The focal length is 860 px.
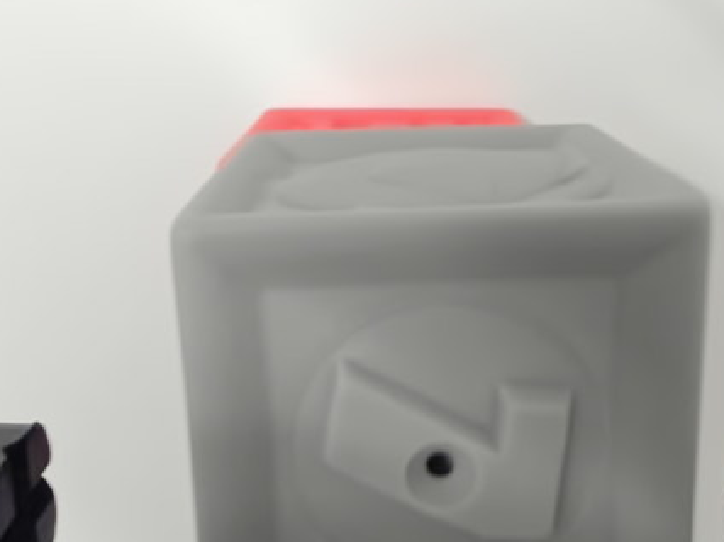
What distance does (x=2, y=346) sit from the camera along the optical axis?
0.209 m

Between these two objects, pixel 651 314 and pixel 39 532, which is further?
pixel 39 532

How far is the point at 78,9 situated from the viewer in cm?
18.2

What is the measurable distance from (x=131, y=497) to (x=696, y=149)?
0.158m

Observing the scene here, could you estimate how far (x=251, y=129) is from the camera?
0.588ft

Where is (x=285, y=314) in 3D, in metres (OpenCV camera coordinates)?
(-0.008, 0.004, 0.088)

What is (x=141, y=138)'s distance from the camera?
19.0cm

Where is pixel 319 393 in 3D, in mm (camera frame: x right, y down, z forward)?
(-4, 13, 91)

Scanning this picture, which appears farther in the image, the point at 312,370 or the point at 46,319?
the point at 46,319

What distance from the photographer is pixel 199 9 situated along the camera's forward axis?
181 millimetres

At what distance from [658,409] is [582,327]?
1.2 centimetres

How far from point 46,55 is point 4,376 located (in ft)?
0.255

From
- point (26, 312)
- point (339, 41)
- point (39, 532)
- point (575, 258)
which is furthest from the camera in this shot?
point (26, 312)

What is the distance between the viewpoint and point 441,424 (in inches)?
3.56

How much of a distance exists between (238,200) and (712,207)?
13.0cm

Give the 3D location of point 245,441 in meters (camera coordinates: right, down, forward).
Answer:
(-0.012, 0.018, 0.092)

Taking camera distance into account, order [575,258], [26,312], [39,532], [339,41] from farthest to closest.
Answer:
[26,312]
[339,41]
[39,532]
[575,258]

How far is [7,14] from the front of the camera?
0.183m

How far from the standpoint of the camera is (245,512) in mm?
94

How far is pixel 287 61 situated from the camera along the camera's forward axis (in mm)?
183

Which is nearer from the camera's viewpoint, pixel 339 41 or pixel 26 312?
pixel 339 41

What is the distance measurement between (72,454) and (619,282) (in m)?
0.169
